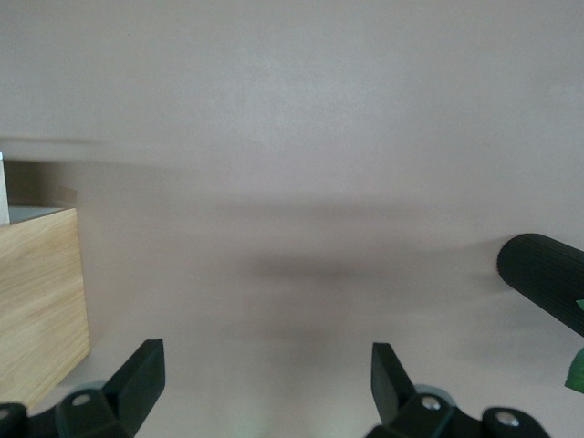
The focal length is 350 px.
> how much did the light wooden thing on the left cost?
can't tell its price from a photo.
> From where this photo was taken, how far away is the spot at 226,379, in cm?
62.1
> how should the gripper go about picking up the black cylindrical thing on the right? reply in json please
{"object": "black cylindrical thing", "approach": "move right until more of it is in view, then line the jaws up across its narrow side", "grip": "close gently and check it's held before lifting", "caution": "part of it is out of frame, so check what it's attached to first"}
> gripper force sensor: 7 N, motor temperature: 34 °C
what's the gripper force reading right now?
it's 7 N
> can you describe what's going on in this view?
two black gripper fingers reach in from the bottom over a plain, pale greyish surface with soft shadows and a bit of glare. a light wooden object with a flat face sticks in from the left, and a black ridged cylinder with a bit of green by it comes in from the right. the gripper looks open, with nothing between its fingers.
